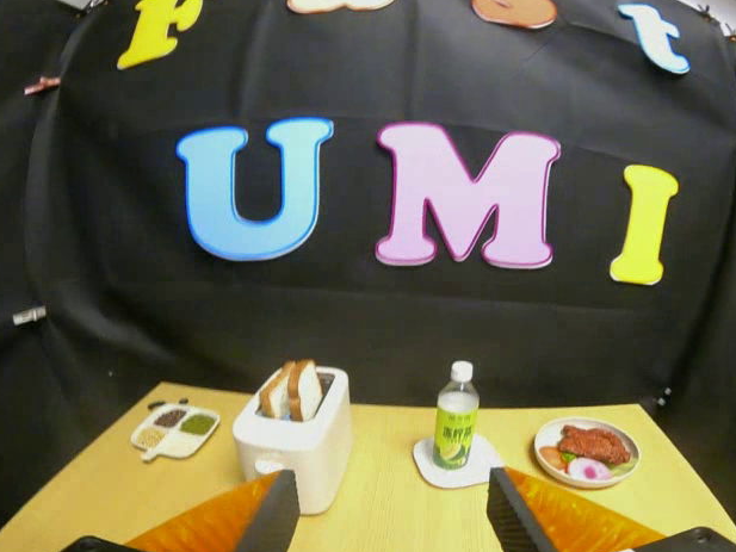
which is deeper the white toaster at column 296, row 439 or the point at column 183, row 117 The point at column 183, row 117
The green-labelled bottle at column 456, row 419 is how far from the camera in inches? Round it. Approximately 20 inches
Find the real distance, not the image one, between the small sectioned dish at column 175, row 428 and the green-labelled bottle at column 456, row 419. Give it in inches. Round it. Approximately 22 inches
camera to the point at column 538, row 260 distance pls
Give it in inches. Round it. Approximately 29 inches
I want to know how far the small sectioned dish at column 175, row 428 is from the camera. Give it in inches. Round it. Approximately 26 inches
Less than 51 inches between the lens and the point at column 642, row 177? Yes
Which one is more distant from the lens: the point at column 568, row 513 or the point at column 402, row 407? The point at column 402, row 407
What's the 3D distance the white toaster at column 296, row 439 to the point at column 495, row 281 in inches? Round it. Approximately 20 inches
